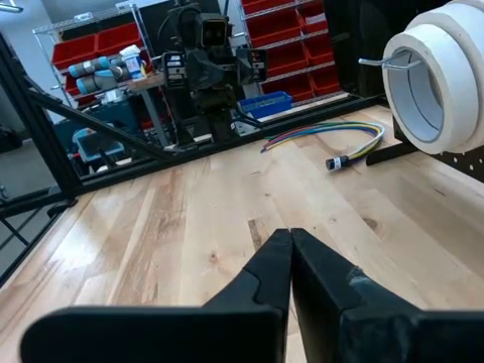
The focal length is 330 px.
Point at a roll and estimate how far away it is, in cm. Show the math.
Position in the image: (449, 110)
Edge pixels: (407, 29), (454, 146)
Size in pixels = sqrt((454 - 407)**2 + (146 - 29)**2) = 126 px
Physical size ~ 9.3 cm
Depth = focal length * physical size / size in pixels = 330 * 9.3 / 126 = 24.4 cm
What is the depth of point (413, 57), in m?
0.26
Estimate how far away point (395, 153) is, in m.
0.49
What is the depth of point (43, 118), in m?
0.66
